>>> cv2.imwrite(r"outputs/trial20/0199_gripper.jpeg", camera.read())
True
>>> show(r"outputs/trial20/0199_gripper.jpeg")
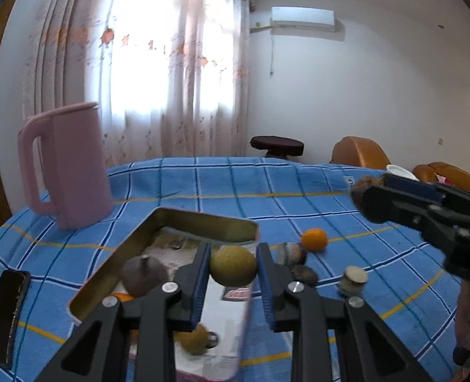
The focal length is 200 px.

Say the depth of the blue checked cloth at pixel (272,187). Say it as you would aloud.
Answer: forty-four centimetres
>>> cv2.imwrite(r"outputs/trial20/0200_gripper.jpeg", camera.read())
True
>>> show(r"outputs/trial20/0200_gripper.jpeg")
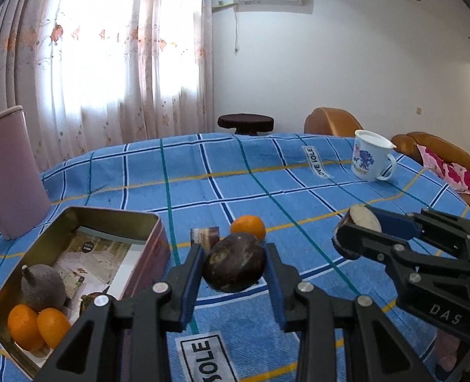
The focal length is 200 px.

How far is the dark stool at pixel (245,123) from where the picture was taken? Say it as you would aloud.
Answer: one hundred ninety-five centimetres
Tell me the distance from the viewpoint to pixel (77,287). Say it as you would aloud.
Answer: fifteen centimetres
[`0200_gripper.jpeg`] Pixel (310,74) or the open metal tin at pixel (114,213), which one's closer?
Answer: the open metal tin at pixel (114,213)
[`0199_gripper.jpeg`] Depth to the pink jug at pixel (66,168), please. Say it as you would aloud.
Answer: twenty-four centimetres
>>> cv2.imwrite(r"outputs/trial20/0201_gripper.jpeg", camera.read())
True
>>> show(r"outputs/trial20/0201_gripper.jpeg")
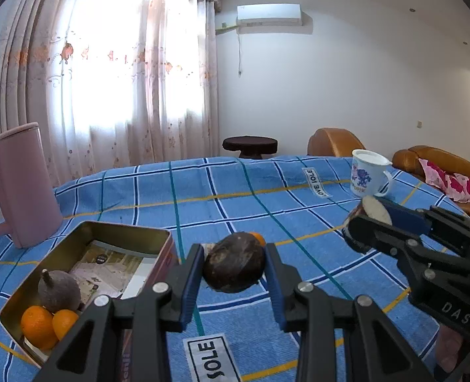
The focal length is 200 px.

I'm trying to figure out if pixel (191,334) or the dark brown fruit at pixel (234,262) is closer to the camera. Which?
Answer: the dark brown fruit at pixel (234,262)
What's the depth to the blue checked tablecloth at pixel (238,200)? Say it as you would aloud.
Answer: thirty-nine centimetres
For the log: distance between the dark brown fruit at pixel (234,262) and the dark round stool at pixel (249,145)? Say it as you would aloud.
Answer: two hundred one centimetres
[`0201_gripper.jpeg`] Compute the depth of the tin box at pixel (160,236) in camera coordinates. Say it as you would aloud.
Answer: twenty-two centimetres
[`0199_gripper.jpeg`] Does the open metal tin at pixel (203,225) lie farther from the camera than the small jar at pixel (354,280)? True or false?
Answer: true
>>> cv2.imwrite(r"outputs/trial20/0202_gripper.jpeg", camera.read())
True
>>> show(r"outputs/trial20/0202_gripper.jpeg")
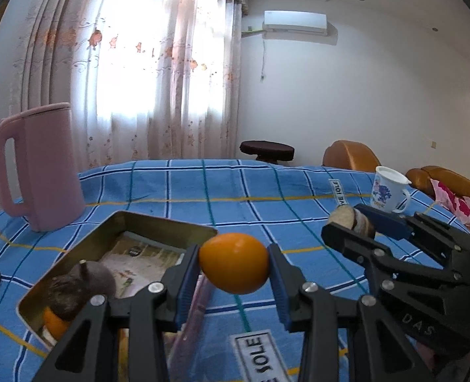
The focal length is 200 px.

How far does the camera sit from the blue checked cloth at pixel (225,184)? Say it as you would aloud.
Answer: forty-one centimetres
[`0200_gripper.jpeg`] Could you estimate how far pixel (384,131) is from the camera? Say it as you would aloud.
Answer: two hundred four centimetres
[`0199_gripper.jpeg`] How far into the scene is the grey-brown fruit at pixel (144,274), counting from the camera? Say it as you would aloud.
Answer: sixteen centimetres
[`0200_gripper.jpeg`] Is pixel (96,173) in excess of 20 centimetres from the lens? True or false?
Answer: true
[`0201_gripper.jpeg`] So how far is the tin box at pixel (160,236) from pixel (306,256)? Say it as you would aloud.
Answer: eighteen centimetres
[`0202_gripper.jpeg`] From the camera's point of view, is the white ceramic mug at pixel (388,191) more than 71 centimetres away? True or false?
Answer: false
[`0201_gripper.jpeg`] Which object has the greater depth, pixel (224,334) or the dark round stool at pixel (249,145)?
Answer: the dark round stool at pixel (249,145)
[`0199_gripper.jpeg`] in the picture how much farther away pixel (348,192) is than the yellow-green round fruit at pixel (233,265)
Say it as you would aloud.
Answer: thirty-five centimetres
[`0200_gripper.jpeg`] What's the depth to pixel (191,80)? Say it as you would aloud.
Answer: one hundred eighty-four centimetres
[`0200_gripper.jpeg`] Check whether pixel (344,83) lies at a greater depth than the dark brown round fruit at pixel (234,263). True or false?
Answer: true
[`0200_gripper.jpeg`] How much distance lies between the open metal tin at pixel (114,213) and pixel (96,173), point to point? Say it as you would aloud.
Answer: twenty centimetres
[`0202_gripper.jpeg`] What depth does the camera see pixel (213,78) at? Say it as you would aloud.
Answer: one hundred eighty-eight centimetres
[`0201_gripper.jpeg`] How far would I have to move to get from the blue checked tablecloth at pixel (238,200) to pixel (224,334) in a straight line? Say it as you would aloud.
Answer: twenty-six centimetres
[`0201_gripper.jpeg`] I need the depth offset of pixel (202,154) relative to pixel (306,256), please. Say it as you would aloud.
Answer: one hundred ninety-six centimetres
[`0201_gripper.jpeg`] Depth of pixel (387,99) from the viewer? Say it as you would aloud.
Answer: one hundred eighty-seven centimetres
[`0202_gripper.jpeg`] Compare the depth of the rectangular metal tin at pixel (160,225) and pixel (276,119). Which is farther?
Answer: pixel (276,119)
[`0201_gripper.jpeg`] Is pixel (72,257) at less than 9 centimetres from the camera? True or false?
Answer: false
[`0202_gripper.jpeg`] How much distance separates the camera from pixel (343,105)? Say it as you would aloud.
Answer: two hundred nine centimetres
